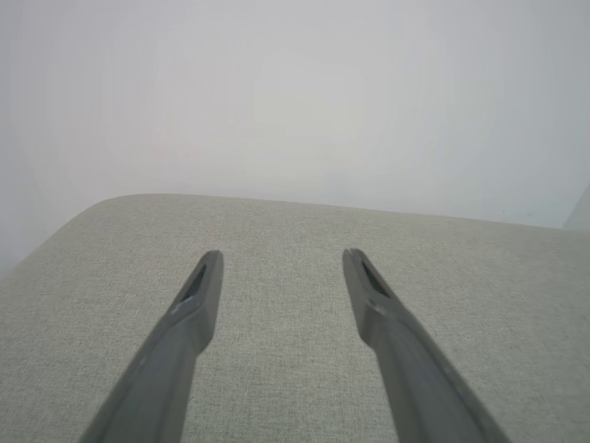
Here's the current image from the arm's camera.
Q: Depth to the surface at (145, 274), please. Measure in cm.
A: 31.3 cm
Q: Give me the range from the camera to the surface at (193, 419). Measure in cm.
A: 20.1 cm
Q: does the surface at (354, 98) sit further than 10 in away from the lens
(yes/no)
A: yes
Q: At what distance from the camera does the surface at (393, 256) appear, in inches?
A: 14.4 in
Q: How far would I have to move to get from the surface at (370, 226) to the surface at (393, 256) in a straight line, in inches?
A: 3.0 in
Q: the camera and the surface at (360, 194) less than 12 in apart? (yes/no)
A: no
